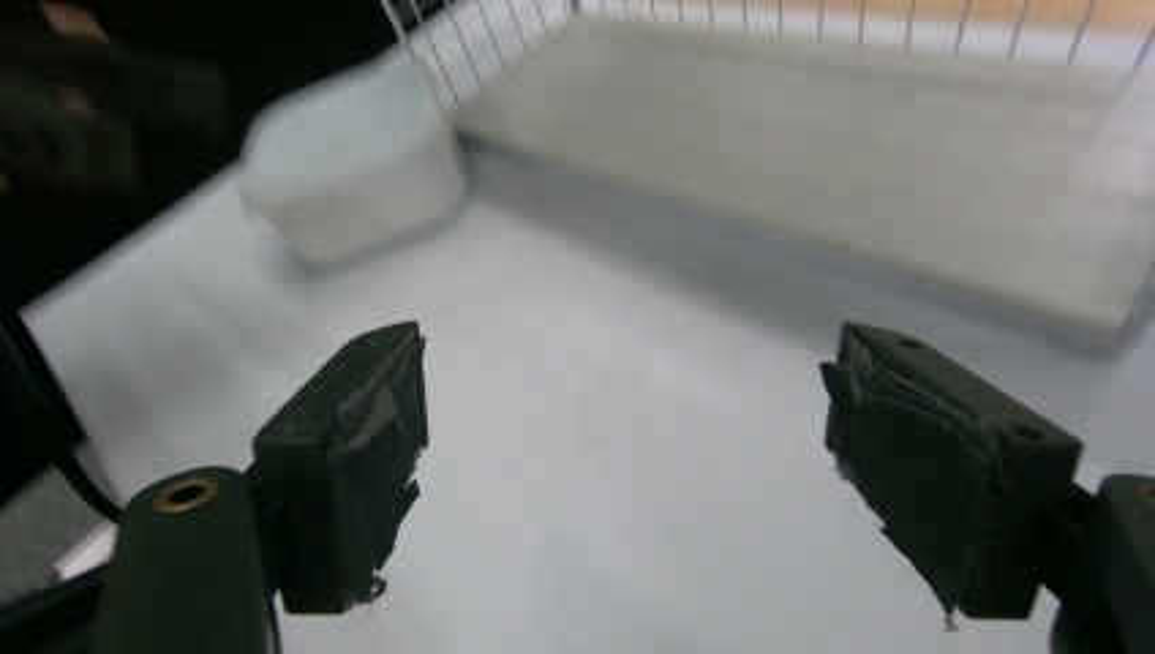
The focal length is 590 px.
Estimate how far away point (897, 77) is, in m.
0.316
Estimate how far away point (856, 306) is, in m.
0.257
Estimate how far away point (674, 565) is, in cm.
21.3
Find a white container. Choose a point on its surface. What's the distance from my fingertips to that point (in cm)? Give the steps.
Where the fingertips would meet: pixel (623, 361), depth ≈ 11.2 cm
White container: pixel (350, 156), depth ≈ 32.6 cm
Forward = object depth - fingertip depth = 32.6 - 11.2 = 21.4 cm
Right of the fingertips ≈ -13.4 cm
Down from the fingertips ≈ -10.0 cm
Total distance = sqrt(forward^2 + right^2 + down^2) = sqrt(21.4^2 + (-13.4)^2 + (-10.0)^2) = 27.2 cm
